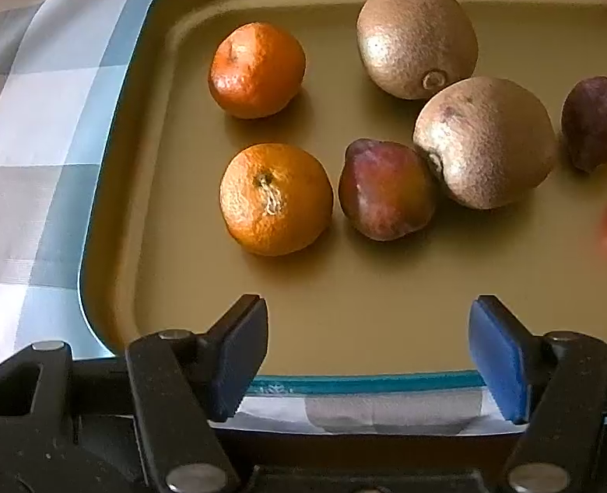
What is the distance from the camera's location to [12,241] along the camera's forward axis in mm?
255

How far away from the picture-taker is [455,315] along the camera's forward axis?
0.702 feet

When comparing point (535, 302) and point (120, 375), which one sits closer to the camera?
point (120, 375)

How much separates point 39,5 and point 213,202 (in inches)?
8.42

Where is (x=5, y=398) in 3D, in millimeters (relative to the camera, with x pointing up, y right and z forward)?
(-26, -50, 85)

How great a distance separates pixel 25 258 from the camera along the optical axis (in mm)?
250

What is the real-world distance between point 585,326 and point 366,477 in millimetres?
172

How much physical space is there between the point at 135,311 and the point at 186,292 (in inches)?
0.89

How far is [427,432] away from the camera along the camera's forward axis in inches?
7.91

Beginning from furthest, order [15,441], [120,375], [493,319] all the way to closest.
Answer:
1. [493,319]
2. [120,375]
3. [15,441]

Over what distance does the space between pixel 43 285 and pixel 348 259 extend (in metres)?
0.136

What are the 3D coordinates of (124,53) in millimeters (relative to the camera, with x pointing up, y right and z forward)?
(104, -101, 299)

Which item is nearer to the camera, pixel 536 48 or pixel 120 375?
pixel 120 375

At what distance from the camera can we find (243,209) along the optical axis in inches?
8.30

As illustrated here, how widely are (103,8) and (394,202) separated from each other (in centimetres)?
23.3

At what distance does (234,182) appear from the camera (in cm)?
21.4

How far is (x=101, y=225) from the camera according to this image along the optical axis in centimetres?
22.1

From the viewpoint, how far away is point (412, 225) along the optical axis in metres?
0.212

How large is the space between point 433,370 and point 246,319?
101 mm

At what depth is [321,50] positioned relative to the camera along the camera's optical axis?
27.6cm

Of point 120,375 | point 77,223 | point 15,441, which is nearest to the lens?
point 15,441

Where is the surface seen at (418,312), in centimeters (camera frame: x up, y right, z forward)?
(-2.5, 4.3, 21.7)

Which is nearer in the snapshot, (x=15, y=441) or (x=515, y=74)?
(x=15, y=441)
